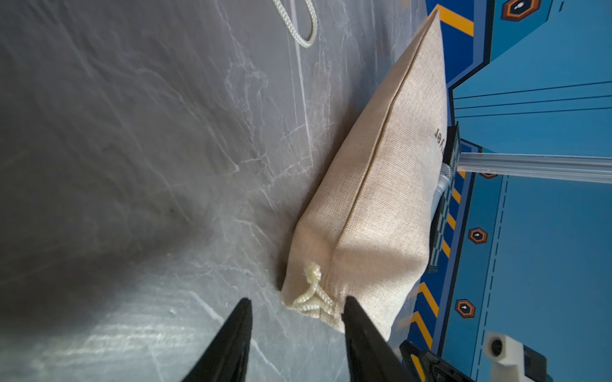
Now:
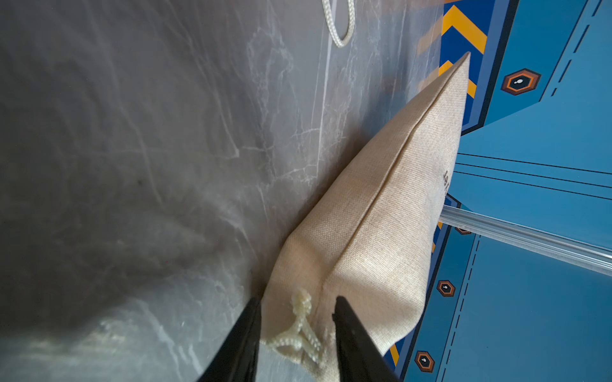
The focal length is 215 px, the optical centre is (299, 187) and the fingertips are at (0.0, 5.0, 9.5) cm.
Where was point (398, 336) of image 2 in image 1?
[403, 285]
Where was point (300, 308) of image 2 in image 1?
[313, 277]
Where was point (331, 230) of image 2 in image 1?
[332, 210]
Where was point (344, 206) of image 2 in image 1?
[340, 187]
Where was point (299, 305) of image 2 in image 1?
[312, 275]
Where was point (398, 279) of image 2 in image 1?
[400, 239]
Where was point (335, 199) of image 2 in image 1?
[331, 182]
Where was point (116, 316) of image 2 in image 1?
[178, 305]
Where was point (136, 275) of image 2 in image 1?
[185, 275]
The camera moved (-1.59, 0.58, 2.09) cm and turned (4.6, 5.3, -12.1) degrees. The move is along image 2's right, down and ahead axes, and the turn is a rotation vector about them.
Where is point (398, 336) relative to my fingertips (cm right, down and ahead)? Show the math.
Match in image 1: (403, 285)
Lens distortion: small
Without the rotation = (403, 285) rotated by (-4.6, -5.3, 12.1) degrees = (359, 321)
Shift in x = 359 - 398 = -39 px
Pixels from centre = 359 - 299 = 60 px
Depth = (focal length * move right - pixels from centre * move ahead) / shift = (215 * (-1.59) - 60 * 2.09) / (-39) = (-341.85 - 125.4) / (-39) = -467.25 / (-39) = 12.0 cm
Right of the camera ≈ 5.5 cm
Down from the camera ≈ 7.8 cm
Offset = (right, down, depth) - fingertips = (5.5, 7.8, 12.0) - (0.0, 5.0, 9.5) = (5.5, 2.8, 2.5) cm
Is that point where the fingertips would close? no
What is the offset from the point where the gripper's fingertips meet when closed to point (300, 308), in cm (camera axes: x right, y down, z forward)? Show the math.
Match in image 1: (313, 277)
Lens distortion: small
Without the rotation = (313, 277) rotated by (-4.6, -5.3, 12.1) degrees = (272, 297)
Shift in x = 272 - 300 = -28 px
Pixels from centre = 272 - 299 = -27 px
Depth = (focal length * move right - pixels from centre * move ahead) / shift = (215 * (-1.59) - (-27) * 2.09) / (-28) = (-341.85 - (-56.43)) / (-28) = -285.42 / (-28) = 10.2 cm
Right of the camera ≈ 0.1 cm
Down from the camera ≈ 5.4 cm
Offset = (right, down, depth) - fingertips = (0.1, 5.4, 10.2) - (0.0, 5.0, 9.5) = (0.1, 0.4, 0.7) cm
Is that point where the fingertips would close? yes
